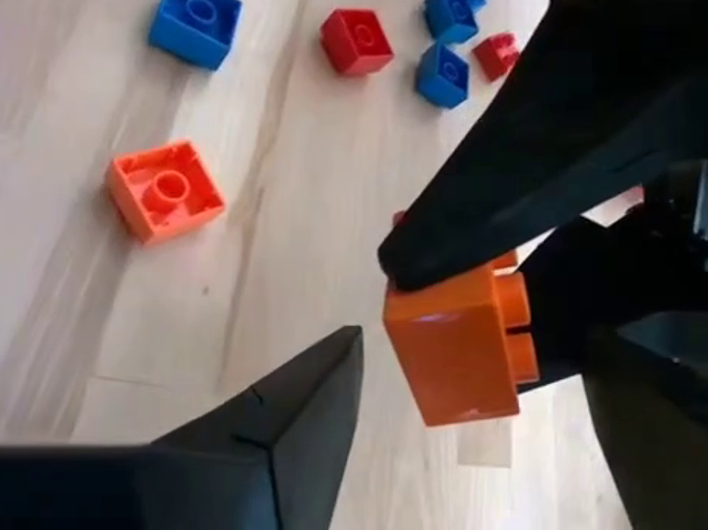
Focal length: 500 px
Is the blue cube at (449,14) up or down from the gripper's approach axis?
Up

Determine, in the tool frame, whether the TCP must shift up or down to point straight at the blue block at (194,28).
Up

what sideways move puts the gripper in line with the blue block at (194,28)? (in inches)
Left: 4.6 in

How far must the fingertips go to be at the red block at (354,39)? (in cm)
23.7 cm

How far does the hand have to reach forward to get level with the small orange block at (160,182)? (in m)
0.096 m

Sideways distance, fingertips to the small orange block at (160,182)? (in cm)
Left: 11.4 cm

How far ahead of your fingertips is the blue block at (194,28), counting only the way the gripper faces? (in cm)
15.2 cm

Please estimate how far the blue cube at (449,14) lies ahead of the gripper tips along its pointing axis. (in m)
0.309 m

